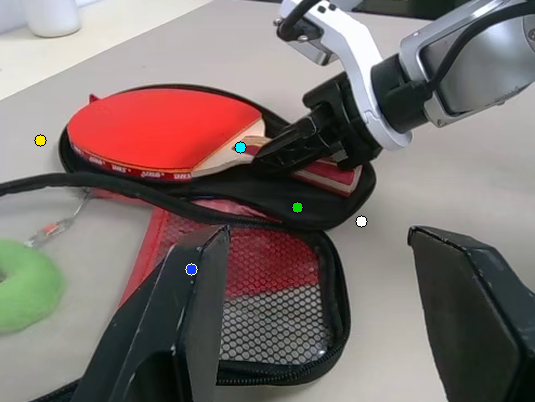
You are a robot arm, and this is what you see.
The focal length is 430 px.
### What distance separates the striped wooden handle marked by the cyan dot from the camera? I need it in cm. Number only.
34.0

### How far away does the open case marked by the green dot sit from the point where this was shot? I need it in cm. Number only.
29.2

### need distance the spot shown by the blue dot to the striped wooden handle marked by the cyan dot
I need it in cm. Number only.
27.2

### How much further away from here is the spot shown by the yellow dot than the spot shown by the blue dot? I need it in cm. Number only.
32.1

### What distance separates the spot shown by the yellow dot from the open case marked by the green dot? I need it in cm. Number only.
25.6

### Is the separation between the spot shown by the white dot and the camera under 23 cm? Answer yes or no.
no

